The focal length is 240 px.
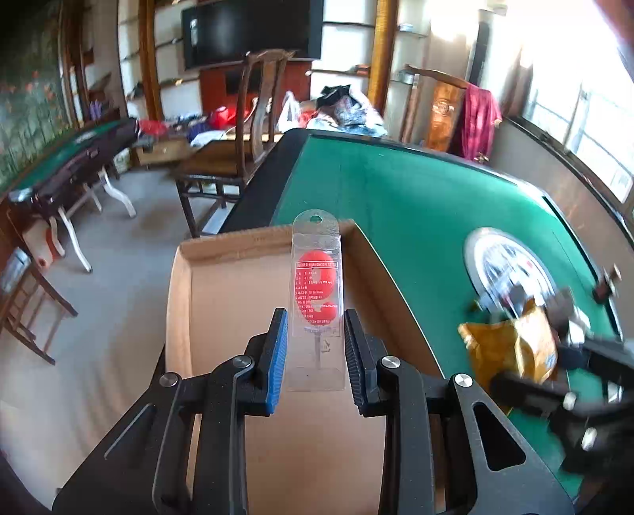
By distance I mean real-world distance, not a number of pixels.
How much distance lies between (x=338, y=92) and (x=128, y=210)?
1786 millimetres

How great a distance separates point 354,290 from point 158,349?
1.04 metres

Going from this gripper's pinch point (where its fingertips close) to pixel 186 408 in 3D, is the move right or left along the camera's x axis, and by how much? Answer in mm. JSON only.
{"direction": "left", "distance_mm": 42}

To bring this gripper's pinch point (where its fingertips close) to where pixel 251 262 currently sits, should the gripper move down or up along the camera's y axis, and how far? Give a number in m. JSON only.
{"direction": "up", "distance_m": 0.032}

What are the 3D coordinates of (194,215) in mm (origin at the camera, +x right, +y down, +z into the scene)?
(-770, -287, 1429)

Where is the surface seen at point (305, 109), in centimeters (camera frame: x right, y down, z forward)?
(-7.3, -122.0, 171.6)

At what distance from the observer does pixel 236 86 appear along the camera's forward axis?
1752 mm

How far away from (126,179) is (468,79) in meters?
3.22

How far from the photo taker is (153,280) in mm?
1130

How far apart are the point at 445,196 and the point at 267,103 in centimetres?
85.1

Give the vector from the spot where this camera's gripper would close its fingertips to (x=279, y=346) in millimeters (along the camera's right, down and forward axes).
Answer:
(-13, 0, -38)

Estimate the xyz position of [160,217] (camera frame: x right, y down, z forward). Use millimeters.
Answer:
(-1086, -297, 1465)

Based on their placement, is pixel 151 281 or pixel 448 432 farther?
pixel 151 281

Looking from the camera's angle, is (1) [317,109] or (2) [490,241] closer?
(2) [490,241]

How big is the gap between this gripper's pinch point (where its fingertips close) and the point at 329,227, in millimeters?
57

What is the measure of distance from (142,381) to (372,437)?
3.551ft

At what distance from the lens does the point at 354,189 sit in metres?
0.41

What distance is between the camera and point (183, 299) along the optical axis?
0.22 m

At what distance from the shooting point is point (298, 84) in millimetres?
1721

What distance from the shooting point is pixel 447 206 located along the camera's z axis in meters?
0.41

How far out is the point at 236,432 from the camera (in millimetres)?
50

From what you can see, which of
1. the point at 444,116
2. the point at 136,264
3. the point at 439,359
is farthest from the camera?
the point at 136,264

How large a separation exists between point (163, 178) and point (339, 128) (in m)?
1.58

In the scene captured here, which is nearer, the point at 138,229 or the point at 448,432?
the point at 448,432

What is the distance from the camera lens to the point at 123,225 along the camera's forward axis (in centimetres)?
140.3

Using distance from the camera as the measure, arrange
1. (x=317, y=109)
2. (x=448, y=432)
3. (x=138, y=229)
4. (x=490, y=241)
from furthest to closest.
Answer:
(x=317, y=109)
(x=138, y=229)
(x=490, y=241)
(x=448, y=432)

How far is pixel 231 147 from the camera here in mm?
1125
